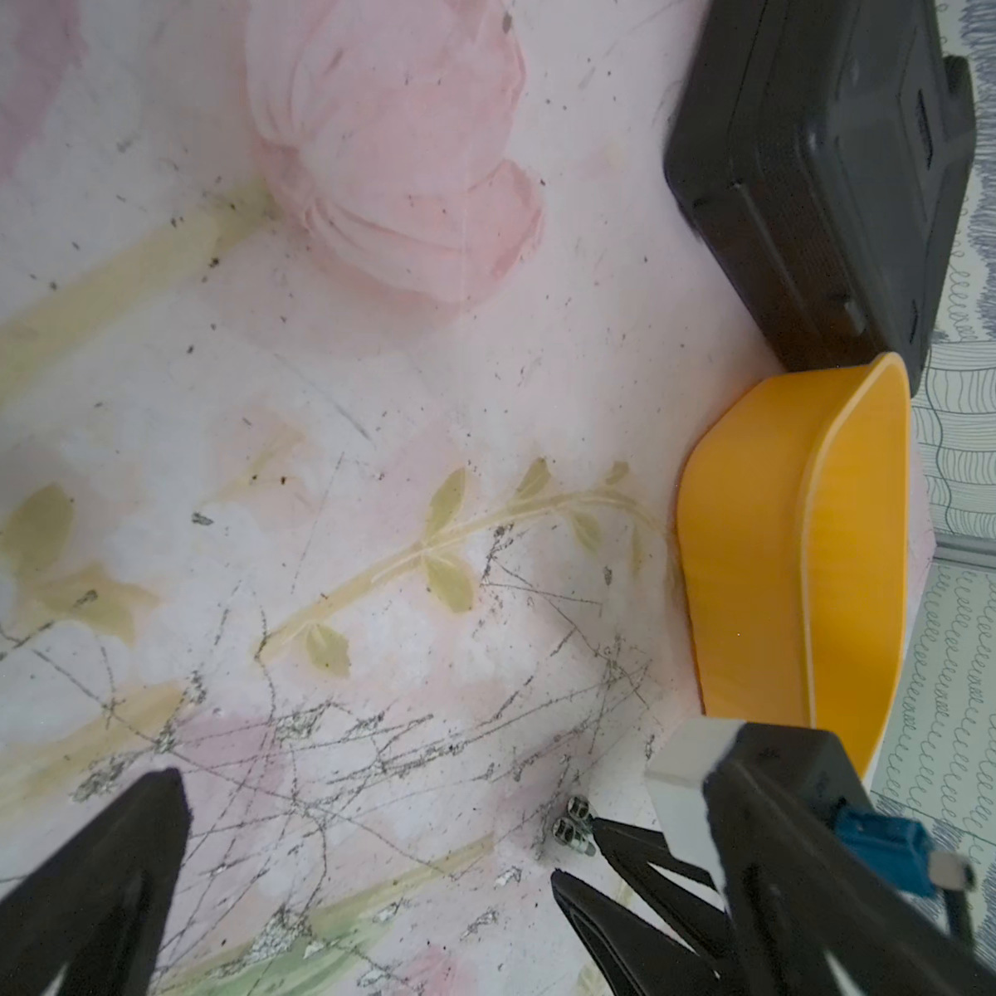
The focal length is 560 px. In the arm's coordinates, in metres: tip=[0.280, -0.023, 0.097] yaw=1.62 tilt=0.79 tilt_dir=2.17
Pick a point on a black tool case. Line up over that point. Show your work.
Black tool case: at (817, 172)
Where the gripper would land: (262, 660)
Gap right in the image ≈ 0.198 m
Gap up in the image ≈ 0.153 m
Image right, in the arm's axes = (cos(yaw), sin(yaw)) = (cos(1.62), sin(1.62)) = (-0.049, 0.999)
Image up, in the arm's axes = (-sin(yaw), cos(yaw)) = (-0.999, -0.049)
Move = gap right × image right + gap up × image up = 0.198 × (-0.049, 0.999) + 0.153 × (-0.999, -0.049) = (-0.163, 0.190) m
Target = tip + move = (0.280, -0.023) + (-0.163, 0.190) = (0.117, 0.167) m
Distance to move = √((-0.163)² + 0.190²) = 0.250 m
Lined up before moving (within 0.02 m)? 0.250 ≥ 0.02, so no
